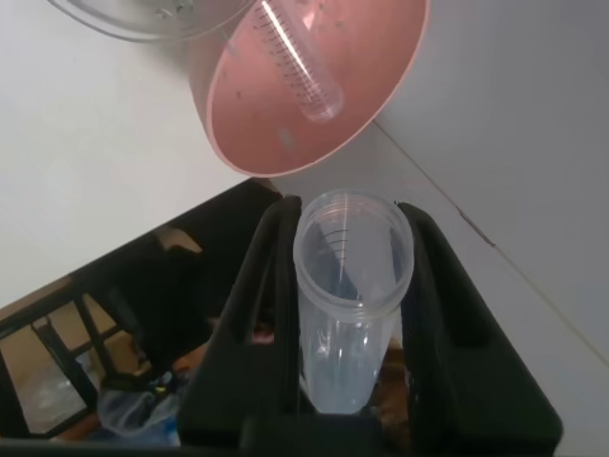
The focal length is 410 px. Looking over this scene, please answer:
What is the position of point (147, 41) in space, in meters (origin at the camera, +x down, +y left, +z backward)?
(-0.106, 0.088, -0.234)

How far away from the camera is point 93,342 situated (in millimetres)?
838

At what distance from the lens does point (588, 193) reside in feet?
0.92

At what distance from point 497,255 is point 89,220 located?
1.190ft

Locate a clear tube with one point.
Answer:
[350,298]

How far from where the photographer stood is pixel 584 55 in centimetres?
24.0

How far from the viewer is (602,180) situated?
0.27 metres

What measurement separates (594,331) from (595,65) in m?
0.22

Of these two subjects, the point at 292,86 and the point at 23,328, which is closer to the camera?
the point at 292,86

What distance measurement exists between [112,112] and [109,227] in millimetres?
117

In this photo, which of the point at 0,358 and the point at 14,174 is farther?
the point at 0,358

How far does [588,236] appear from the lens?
0.978ft

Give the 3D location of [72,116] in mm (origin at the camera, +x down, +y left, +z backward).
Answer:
(-66, 136, -244)

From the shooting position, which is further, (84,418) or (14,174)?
(84,418)

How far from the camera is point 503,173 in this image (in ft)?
1.12

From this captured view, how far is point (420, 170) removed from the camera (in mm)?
435

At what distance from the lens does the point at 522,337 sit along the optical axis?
0.41 metres

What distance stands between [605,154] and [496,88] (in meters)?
0.09
